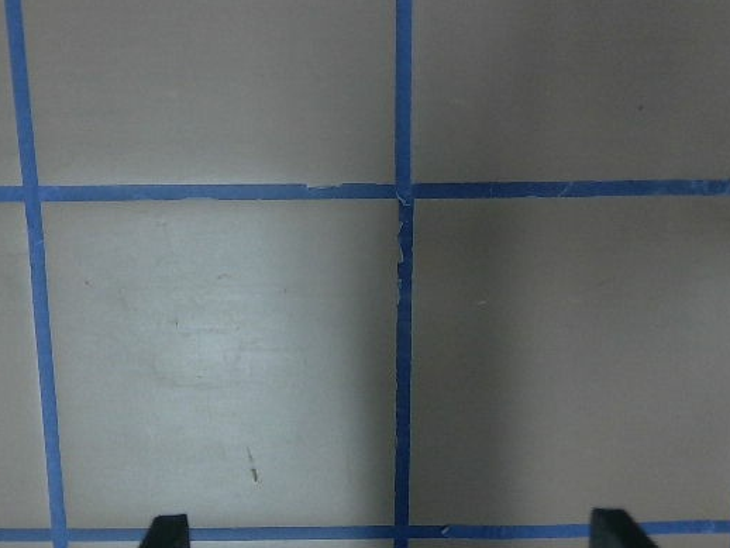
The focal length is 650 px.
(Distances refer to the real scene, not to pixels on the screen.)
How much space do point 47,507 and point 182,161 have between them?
0.858 ft

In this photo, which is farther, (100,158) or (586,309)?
(586,309)

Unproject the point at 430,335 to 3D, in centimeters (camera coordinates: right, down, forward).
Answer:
(4.4, 4.2, 44.2)

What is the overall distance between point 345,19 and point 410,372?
0.760 ft

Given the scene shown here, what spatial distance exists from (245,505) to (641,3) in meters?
0.418

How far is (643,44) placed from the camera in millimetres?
419

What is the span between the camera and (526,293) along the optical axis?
44.0cm

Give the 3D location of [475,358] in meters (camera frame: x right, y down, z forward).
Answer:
(0.075, 0.057, 0.446)

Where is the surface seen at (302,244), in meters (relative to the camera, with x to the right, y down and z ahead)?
(-0.041, -0.019, 0.428)

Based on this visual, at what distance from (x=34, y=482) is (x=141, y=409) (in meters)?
0.094

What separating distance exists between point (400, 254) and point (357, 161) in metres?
0.067

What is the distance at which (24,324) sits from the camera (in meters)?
0.426

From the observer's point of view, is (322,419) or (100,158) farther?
(322,419)

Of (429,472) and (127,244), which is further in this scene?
(429,472)

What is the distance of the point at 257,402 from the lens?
442mm

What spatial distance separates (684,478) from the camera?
46.6cm

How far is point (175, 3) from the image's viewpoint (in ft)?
1.315

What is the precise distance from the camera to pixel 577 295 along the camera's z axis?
0.442 m

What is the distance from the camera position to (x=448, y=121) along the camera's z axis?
0.421m

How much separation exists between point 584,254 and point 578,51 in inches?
5.04

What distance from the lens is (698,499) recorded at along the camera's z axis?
469 mm
